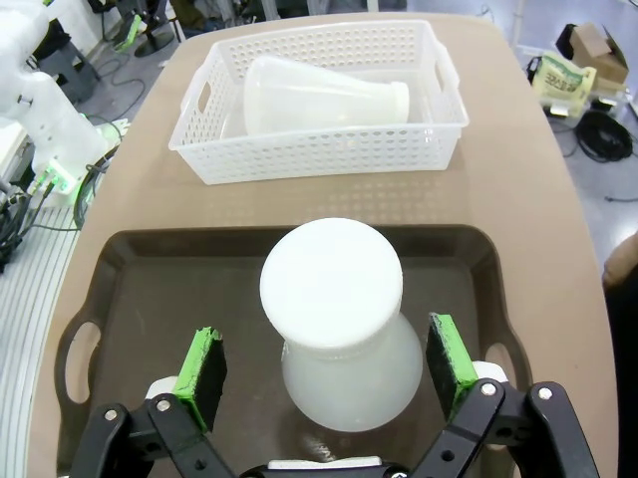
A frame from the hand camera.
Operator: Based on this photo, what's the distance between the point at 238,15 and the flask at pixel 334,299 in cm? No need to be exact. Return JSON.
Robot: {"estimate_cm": 262}
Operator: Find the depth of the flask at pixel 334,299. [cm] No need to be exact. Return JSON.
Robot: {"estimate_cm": 12}
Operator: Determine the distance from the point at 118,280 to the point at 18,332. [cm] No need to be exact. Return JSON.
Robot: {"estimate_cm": 42}
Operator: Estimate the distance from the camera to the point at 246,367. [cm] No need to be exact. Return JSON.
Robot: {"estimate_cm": 28}
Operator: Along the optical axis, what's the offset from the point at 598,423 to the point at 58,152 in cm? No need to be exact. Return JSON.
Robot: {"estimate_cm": 36}
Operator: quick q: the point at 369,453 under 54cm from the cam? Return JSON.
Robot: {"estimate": true}
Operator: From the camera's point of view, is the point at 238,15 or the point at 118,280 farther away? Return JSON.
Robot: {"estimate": "point at 238,15"}
